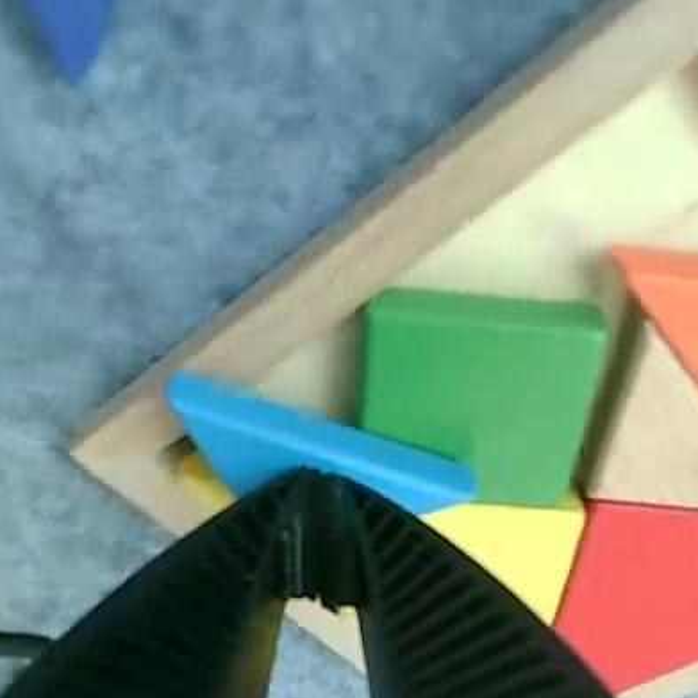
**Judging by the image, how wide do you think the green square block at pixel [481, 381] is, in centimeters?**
approx. 3.4cm

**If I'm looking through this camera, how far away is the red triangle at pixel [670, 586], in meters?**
approx. 0.142m

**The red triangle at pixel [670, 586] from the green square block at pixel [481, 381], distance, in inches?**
approx. 2.2in

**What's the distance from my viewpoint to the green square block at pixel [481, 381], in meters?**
approx. 0.118m

